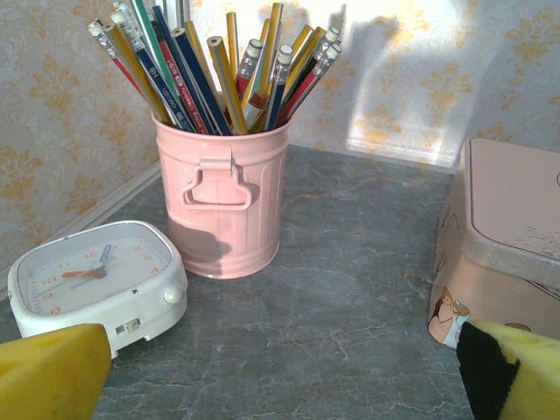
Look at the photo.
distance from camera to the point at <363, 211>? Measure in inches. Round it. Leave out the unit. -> 14
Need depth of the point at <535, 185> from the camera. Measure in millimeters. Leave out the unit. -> 248
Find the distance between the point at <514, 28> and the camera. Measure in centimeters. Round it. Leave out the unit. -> 39
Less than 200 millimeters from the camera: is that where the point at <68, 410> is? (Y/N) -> Y.
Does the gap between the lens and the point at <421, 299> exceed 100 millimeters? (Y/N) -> Y.
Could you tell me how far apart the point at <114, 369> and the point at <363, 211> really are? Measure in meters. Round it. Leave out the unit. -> 0.26
